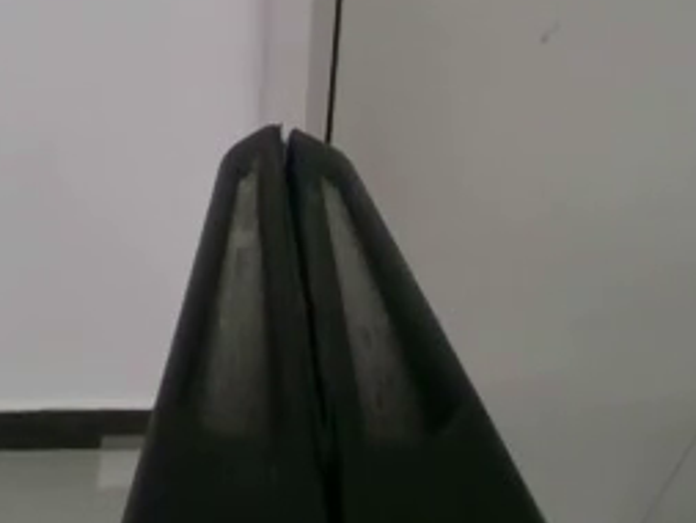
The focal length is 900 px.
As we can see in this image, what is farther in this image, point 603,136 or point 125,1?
point 125,1

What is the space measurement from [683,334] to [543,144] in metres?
0.181

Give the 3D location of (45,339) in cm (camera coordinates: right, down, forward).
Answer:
(-31.9, 8.3, 90.9)

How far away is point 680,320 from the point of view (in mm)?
530

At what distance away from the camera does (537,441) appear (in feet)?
1.983

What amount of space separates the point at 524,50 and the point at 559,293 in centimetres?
16.1

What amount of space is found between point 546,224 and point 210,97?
353 millimetres

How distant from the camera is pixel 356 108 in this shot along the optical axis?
385mm

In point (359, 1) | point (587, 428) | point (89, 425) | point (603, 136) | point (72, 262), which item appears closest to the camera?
point (359, 1)

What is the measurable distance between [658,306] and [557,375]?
7.1 cm

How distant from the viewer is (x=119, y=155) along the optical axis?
0.748 metres

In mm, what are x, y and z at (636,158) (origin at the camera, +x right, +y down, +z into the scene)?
(130, -48, 433)

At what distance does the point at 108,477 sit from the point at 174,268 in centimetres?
32.2

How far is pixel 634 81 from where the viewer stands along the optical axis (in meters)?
0.401

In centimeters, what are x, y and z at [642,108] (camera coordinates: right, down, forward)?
(12.6, -6.8, 41.2)

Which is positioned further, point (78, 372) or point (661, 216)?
point (78, 372)

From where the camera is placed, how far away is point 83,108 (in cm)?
70.8

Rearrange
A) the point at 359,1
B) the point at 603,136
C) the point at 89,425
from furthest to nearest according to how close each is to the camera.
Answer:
the point at 89,425, the point at 603,136, the point at 359,1

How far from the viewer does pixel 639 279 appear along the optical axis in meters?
0.499

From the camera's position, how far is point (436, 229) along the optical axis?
447mm

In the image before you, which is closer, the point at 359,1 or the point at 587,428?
the point at 359,1

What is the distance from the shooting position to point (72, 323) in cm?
89.3

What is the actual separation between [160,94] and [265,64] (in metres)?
0.128
